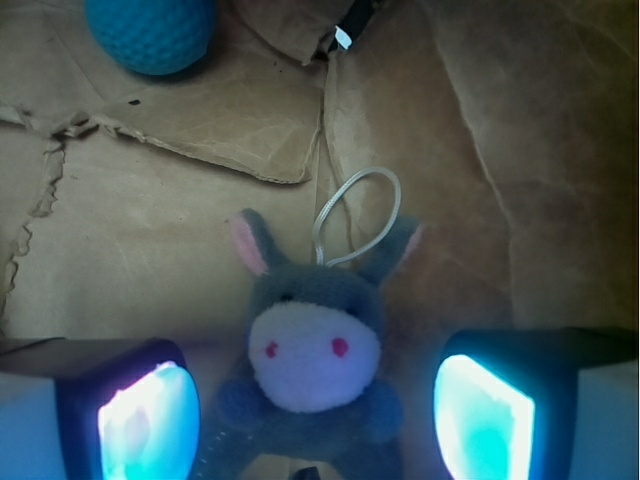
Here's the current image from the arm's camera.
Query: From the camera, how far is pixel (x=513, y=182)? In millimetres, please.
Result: Looks like 71 millimetres.
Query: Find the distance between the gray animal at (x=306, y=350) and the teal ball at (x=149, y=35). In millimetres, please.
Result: Just about 97 millimetres.
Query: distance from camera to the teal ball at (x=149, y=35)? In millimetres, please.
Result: 91 millimetres from the camera.
